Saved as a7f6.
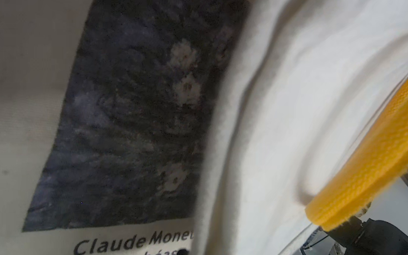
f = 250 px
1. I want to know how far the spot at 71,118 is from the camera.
0.114 metres.
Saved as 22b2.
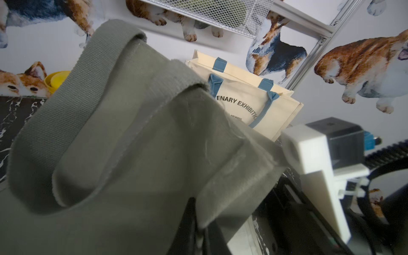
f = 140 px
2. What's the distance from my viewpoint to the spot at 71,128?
0.124 metres.
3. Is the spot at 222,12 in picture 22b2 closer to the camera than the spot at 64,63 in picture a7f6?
No.
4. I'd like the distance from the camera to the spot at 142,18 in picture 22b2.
0.404 metres.
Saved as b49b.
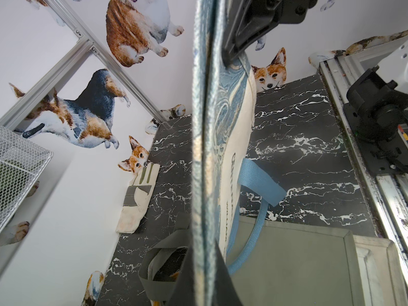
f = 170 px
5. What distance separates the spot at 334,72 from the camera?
0.543 metres.
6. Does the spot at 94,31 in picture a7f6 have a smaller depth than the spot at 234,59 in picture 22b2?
Yes.
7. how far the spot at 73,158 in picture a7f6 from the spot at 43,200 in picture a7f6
0.024 metres.
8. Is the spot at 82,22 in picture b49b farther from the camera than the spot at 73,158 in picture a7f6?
Yes.
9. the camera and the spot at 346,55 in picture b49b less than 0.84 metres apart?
Yes.
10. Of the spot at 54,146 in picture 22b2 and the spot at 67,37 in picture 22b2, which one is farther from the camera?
The spot at 67,37 in picture 22b2.
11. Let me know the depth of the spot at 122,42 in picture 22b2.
0.116 metres.
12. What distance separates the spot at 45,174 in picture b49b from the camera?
0.484 metres.
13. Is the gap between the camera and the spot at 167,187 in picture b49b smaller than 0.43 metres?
No.
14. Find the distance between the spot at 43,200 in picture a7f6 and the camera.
0.123 metres.
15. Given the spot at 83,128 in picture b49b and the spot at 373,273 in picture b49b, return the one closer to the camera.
The spot at 373,273 in picture b49b.
